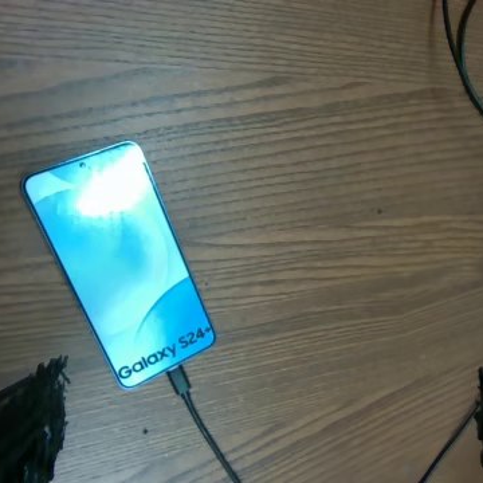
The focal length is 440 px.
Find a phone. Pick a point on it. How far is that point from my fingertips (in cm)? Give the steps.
Where the fingertips would meet: at (271, 396), depth ≈ 9.5 cm
Phone: at (94, 200), depth ≈ 27.9 cm
Forward = object depth - fingertip depth = 27.9 - 9.5 = 18.4 cm
Right of the fingertips ≈ -11.6 cm
Down from the fingertips ≈ -6.1 cm
Distance = √(forward² + right² + down²) = √(18.4² + (-11.6)² + (-6.1)²) = 22.6 cm
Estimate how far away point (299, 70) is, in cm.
34.2
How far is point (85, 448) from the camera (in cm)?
30.3
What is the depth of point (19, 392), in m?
0.080
